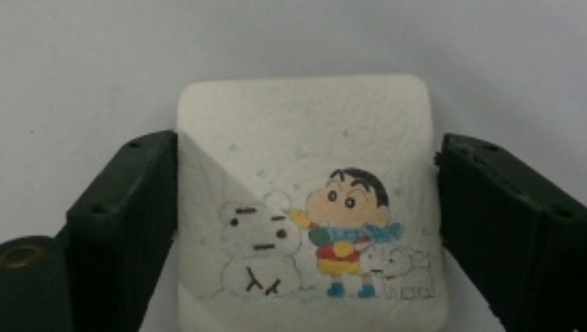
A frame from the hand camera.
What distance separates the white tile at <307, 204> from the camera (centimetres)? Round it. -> 9 centimetres.
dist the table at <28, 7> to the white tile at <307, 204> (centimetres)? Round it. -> 10 centimetres.
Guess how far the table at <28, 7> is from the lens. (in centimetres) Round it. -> 13 centimetres.
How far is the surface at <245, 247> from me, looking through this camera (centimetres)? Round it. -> 9 centimetres.
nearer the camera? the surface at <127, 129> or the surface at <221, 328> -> The surface at <221, 328>.
